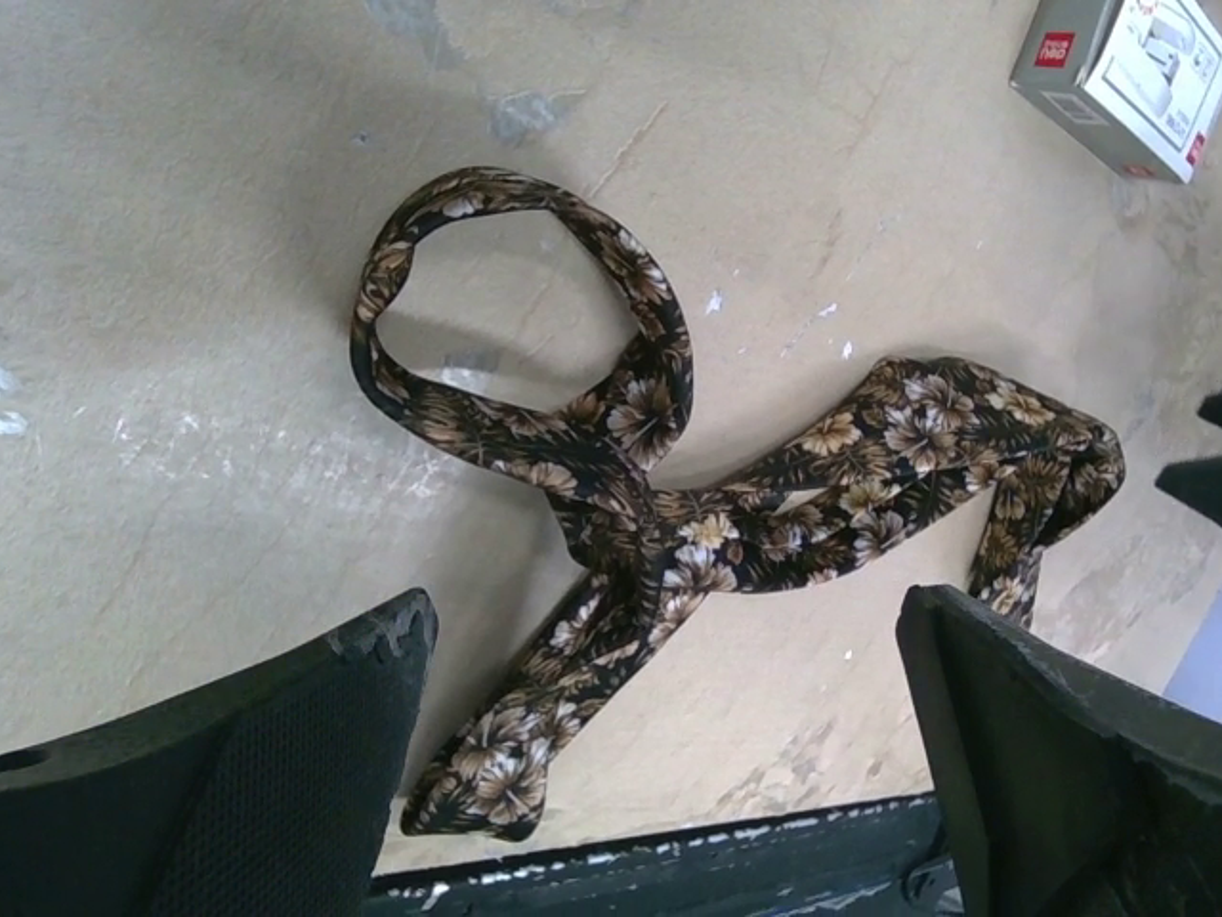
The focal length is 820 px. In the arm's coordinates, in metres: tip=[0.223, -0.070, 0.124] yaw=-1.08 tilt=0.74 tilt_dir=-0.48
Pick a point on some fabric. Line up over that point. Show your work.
Fabric: at (942, 434)
Going straight down, the gripper lands at: (511, 464)
Gap right in the image ≈ 0.178 m
Gap up in the image ≈ -0.038 m (measured in the arm's xy plane; from this camera angle, the point appears above the landing spot)
Image right, in the arm's axes = (cos(yaw), sin(yaw)) = (cos(-1.08), sin(-1.08)) = (0.471, -0.882)
Image up, in the arm's axes = (-sin(yaw), cos(yaw)) = (0.882, 0.471)
Move = gap right × image right + gap up × image up = 0.178 × (0.471, -0.882) + (-0.038) × (0.882, 0.471) = (0.050, -0.175) m
Goal = tip + move = (0.223, -0.070) + (0.050, -0.175) = (0.273, -0.245) m
Length of the move = √(0.050² + (-0.175)²) = 0.182 m
Lined up before moving (within 0.02 m)? 0.182 ≥ 0.02, so no
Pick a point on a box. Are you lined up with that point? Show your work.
Box: at (1127, 62)
Going straight down, the gripper lands at: (511, 464)
Gap right in the image ≈ 0.254 m
Gap up in the image ≈ 0.095 m
Image right, in the arm's axes = (cos(yaw), sin(yaw)) = (cos(-1.08), sin(-1.08)) = (0.471, -0.882)
Image up, in the arm's axes = (-sin(yaw), cos(yaw)) = (0.882, 0.471)
Move = gap right × image right + gap up × image up = 0.254 × (0.471, -0.882) + 0.095 × (0.882, 0.471) = (0.203, -0.179) m
Goal = tip + move = (0.223, -0.070) + (0.203, -0.179) = (0.426, -0.249) m
Length of the move = √(0.203² + (-0.179)²) = 0.271 m
Lined up (within 0.02 m)? 0.271 ≥ 0.02, so no
